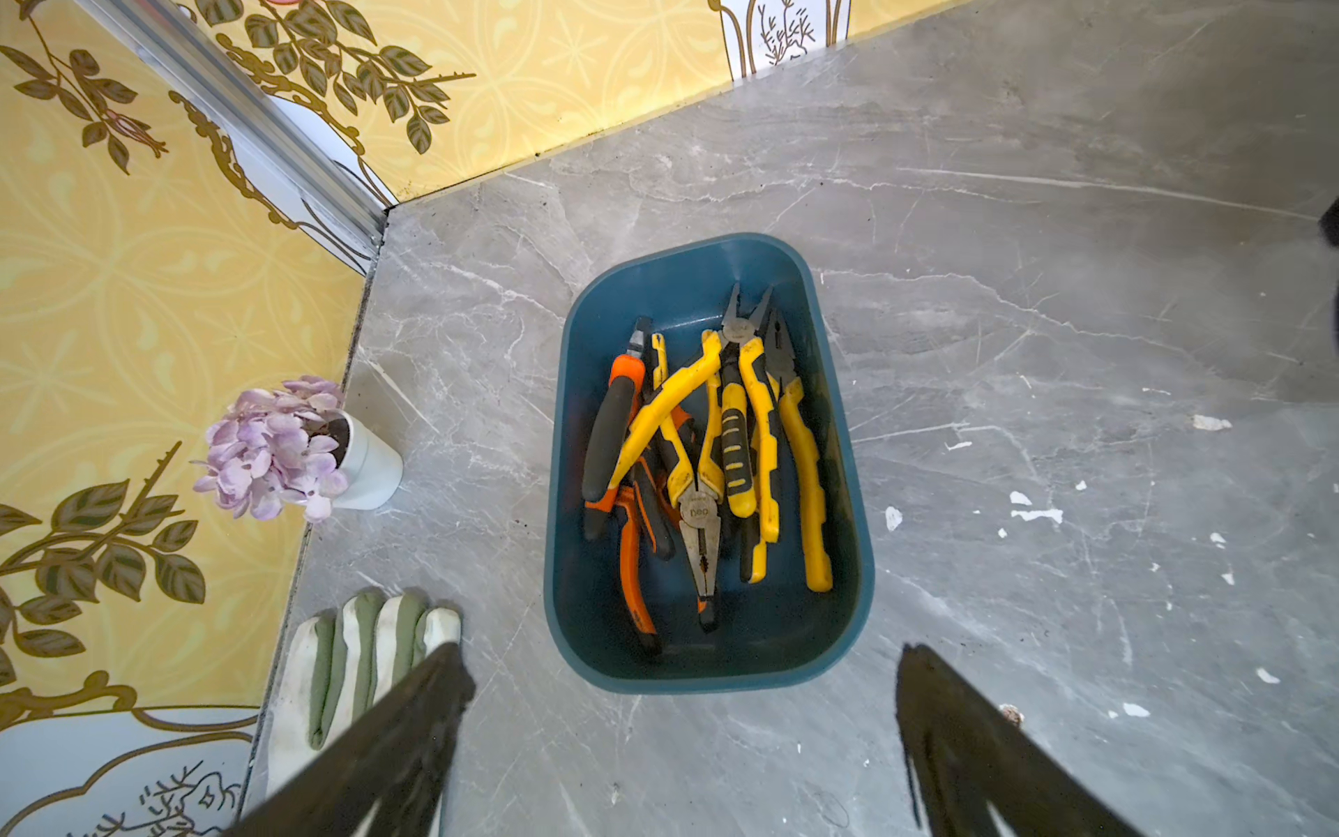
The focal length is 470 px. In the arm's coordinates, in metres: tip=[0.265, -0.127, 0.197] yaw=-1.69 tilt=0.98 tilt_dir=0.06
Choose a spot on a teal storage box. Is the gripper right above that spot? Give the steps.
Teal storage box: at (788, 632)
Where the gripper would land: (748, 670)
Error right in the image ≈ 0.016 m
Error up in the image ≈ 0.017 m
Image right, in the arm's axes = (cos(yaw), sin(yaw)) = (cos(-1.69), sin(-1.69)) = (-0.119, -0.993)
Image up, in the arm's axes = (-sin(yaw), cos(yaw)) = (0.993, -0.119)
Move = error right × image right + error up × image up = 0.016 × (-0.119, -0.993) + 0.017 × (0.993, -0.119) = (0.015, -0.018) m
Goal = tip + move = (0.265, -0.127) + (0.015, -0.018) = (0.280, -0.145) m
Distance to move = √(0.015² + (-0.018)²) = 0.023 m
Lined up (within 0.02 m)? 0.023 ≥ 0.02, so no
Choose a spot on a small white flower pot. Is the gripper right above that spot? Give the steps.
Small white flower pot: at (374, 466)
Where the gripper would land: (748, 670)
Error right in the image ≈ -0.284 m
Error up in the image ≈ 0.130 m
Image right, in the arm's axes = (cos(yaw), sin(yaw)) = (cos(-1.69), sin(-1.69)) = (-0.119, -0.993)
Image up, in the arm's axes = (-sin(yaw), cos(yaw)) = (0.993, -0.119)
Move = error right × image right + error up × image up = -0.284 × (-0.119, -0.993) + 0.130 × (0.993, -0.119) = (0.163, 0.267) m
Goal = tip + move = (0.265, -0.127) + (0.163, 0.267) = (0.428, 0.140) m
Distance to move = √(0.163² + 0.267²) = 0.313 m
Lined up (within 0.02 m)? 0.313 ≥ 0.02, so no
